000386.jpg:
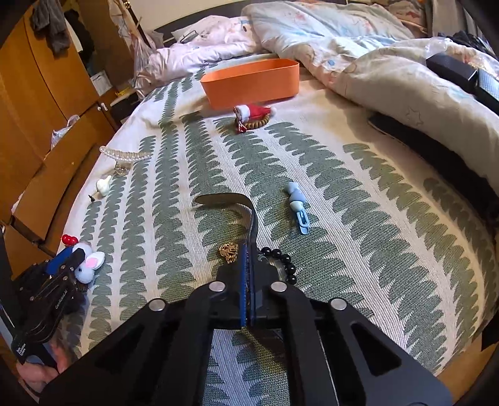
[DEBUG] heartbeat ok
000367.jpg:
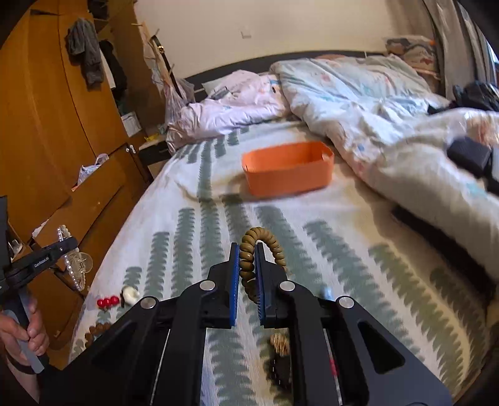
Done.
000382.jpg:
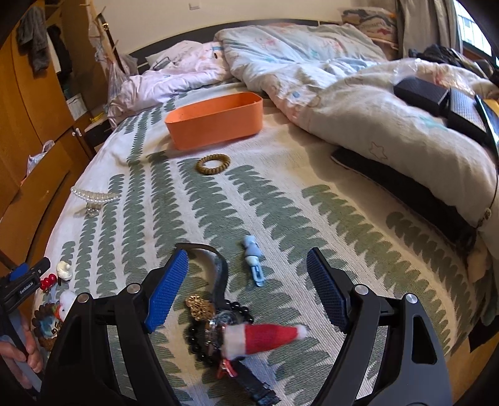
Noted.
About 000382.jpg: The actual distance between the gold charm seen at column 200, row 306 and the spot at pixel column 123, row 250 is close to 6.1 inches.
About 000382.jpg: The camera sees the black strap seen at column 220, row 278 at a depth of 6.8 inches.
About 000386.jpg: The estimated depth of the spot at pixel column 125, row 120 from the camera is 53.8 inches.
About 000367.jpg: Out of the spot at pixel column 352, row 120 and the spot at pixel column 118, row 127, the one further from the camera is the spot at pixel column 118, row 127.
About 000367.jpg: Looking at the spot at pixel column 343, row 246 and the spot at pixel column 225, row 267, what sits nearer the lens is the spot at pixel column 225, row 267.
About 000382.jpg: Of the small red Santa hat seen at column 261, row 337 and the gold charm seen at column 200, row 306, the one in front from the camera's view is the small red Santa hat.
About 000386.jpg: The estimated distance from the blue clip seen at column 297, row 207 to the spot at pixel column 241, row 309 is 4.5 inches.
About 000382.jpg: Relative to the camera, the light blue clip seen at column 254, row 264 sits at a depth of 6.8 inches.
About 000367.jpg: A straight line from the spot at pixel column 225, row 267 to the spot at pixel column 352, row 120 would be 21.6 inches long.
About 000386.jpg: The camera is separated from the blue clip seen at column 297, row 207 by 6.6 inches.
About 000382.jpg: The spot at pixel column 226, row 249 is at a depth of 7.8 inches.
